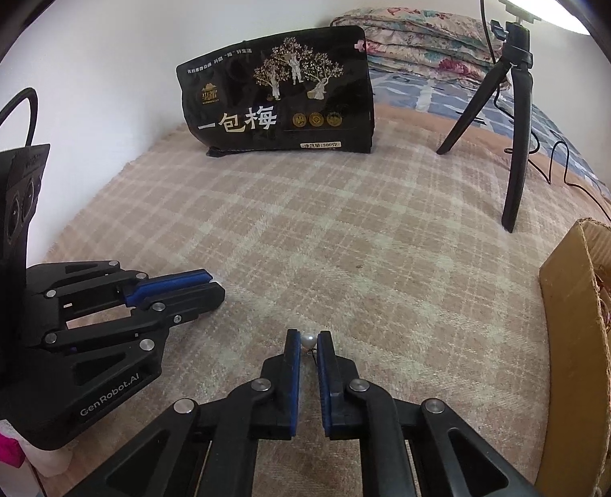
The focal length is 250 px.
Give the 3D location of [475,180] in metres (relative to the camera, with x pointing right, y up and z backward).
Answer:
(0.181, 0.077, -0.214)

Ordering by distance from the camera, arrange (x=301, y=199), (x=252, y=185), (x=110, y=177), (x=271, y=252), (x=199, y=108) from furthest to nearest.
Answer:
1. (x=110, y=177)
2. (x=199, y=108)
3. (x=252, y=185)
4. (x=301, y=199)
5. (x=271, y=252)

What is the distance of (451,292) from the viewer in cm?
13.7

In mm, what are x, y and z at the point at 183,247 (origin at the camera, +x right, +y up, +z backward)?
(-105, 3, -196)

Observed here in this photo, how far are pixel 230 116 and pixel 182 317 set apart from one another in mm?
248

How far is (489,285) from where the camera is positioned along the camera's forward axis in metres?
0.134

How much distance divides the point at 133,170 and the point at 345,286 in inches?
16.69

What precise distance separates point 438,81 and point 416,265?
891 millimetres

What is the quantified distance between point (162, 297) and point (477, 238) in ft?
0.727

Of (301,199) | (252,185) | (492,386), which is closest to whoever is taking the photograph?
(492,386)

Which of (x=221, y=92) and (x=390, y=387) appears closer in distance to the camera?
(x=390, y=387)

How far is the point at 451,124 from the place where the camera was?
0.315 metres

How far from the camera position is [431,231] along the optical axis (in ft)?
0.564

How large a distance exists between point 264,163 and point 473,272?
233 mm

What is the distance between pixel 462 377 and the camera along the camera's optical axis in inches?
3.98

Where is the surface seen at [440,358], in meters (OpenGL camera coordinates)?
(0.074, -0.058, -0.112)

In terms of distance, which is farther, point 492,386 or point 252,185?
point 252,185

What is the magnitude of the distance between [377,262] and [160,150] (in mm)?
434

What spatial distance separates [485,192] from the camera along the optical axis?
0.660ft

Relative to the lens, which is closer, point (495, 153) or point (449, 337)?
point (449, 337)

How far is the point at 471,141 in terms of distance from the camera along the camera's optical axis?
27.6cm

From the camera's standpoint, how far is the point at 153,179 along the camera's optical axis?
0.302m

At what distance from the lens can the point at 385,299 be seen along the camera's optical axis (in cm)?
14.1
